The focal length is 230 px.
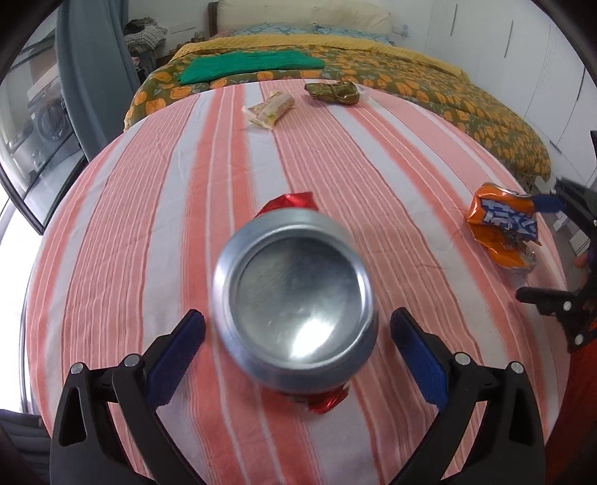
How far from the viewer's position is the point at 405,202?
0.171 m

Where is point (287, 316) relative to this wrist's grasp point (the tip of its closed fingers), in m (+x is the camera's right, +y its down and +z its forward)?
(-0.004, -0.013, -0.057)

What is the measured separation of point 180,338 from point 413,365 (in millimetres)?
102

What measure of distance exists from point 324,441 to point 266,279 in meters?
0.084

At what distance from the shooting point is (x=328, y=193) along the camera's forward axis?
17.0cm

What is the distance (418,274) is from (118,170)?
30.6cm

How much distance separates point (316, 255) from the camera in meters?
0.077

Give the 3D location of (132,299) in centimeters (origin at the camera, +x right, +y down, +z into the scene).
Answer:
(-10.5, 3.1, 11.4)

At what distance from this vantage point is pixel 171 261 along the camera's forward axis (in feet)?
0.430

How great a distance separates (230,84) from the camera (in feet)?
1.168

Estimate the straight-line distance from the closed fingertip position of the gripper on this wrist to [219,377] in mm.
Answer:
60

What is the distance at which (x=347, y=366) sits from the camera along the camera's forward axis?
7.1 cm

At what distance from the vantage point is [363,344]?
73 mm

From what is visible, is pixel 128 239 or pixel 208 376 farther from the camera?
pixel 128 239

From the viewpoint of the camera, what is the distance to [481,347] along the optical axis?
10.3 centimetres

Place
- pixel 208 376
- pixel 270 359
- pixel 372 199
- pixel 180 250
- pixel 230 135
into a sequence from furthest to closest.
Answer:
pixel 230 135 → pixel 372 199 → pixel 180 250 → pixel 208 376 → pixel 270 359

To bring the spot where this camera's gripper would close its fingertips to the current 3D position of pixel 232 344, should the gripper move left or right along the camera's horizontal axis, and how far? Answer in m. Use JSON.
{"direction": "left", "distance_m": 0.022}

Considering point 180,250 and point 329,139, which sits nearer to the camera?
point 180,250

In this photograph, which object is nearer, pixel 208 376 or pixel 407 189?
pixel 208 376

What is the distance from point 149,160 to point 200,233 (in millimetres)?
138

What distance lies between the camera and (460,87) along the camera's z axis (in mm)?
628

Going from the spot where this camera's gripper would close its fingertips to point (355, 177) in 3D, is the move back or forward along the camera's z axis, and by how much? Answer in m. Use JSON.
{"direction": "forward", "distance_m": 0.054}

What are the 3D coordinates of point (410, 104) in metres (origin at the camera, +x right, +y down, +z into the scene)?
(0.217, -0.281, 0.338)

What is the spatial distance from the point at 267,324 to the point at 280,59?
642 millimetres

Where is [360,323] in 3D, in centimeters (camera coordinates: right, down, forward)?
(2.1, 2.5, 7.3)

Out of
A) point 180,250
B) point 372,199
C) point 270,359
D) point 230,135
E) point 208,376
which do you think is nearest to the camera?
point 270,359

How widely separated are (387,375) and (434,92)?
0.692 m
